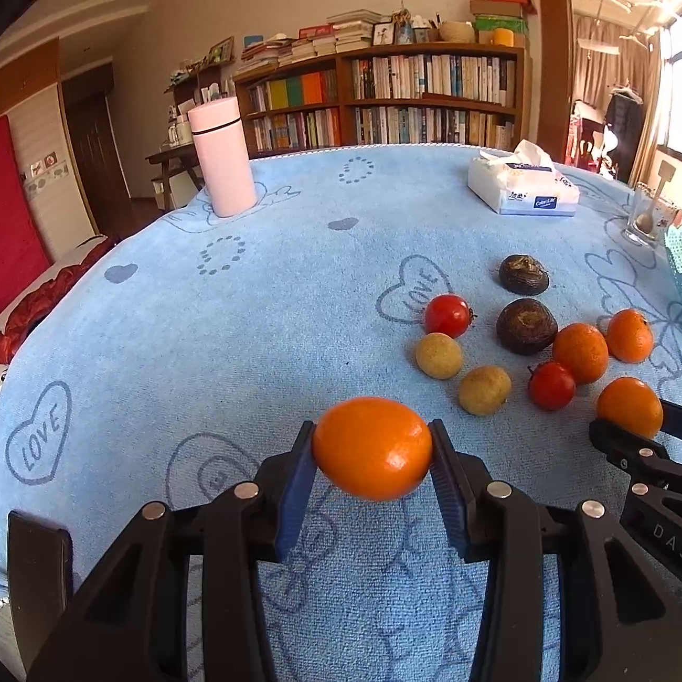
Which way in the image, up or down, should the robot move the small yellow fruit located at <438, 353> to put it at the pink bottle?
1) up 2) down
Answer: 1)
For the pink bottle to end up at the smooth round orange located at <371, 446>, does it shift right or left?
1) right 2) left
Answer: 1)
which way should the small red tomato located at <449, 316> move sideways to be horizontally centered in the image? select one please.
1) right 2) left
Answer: 2)
